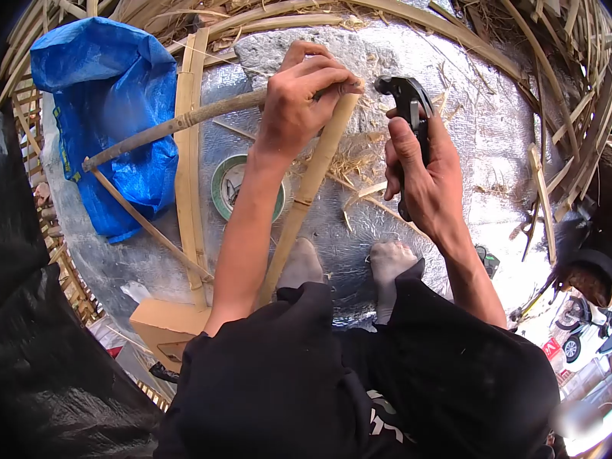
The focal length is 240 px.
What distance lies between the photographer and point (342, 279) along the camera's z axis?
47.0 cm

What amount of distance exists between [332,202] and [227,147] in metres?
0.207

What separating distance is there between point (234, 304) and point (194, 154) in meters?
0.262

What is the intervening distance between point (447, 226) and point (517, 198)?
401 mm

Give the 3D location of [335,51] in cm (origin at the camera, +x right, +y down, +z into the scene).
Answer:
(3.4, -21.6, 22.3)

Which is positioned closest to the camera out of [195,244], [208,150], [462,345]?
[462,345]

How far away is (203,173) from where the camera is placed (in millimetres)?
400

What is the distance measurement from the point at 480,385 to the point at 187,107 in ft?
1.676

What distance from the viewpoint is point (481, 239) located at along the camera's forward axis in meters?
0.421

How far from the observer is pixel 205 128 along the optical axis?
360 mm

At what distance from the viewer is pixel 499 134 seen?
315mm

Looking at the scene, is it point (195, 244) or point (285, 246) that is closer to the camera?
point (285, 246)

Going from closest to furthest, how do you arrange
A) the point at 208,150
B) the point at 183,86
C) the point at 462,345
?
1. the point at 462,345
2. the point at 183,86
3. the point at 208,150

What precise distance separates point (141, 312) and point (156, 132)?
50.0 centimetres

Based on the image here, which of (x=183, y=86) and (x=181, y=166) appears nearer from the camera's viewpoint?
(x=183, y=86)

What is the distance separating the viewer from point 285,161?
0.252 meters

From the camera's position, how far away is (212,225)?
44.8 cm

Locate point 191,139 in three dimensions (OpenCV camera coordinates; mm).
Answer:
(-202, -156, 354)

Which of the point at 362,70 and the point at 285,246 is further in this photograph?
the point at 285,246

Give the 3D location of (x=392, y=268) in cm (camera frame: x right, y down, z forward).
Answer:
(16.5, 7.5, 42.4)

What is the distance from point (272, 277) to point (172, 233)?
0.247m

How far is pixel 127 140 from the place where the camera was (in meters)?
0.270

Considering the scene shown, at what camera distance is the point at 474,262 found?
21.4 cm
